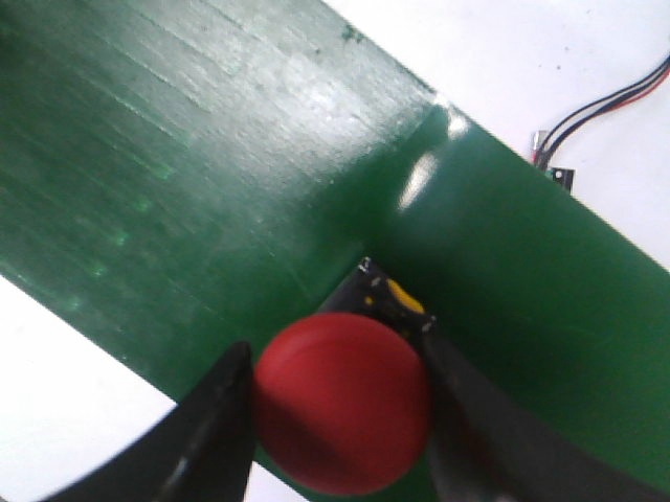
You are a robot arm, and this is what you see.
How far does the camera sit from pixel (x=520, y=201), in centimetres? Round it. 18 centimetres.
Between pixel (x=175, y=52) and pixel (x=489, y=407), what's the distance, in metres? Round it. 0.15 metres.
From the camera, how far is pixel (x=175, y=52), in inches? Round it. 7 inches.
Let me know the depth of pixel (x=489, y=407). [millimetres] 82 millimetres.
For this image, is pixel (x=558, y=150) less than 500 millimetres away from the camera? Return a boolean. True
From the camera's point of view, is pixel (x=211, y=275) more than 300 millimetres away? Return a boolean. False
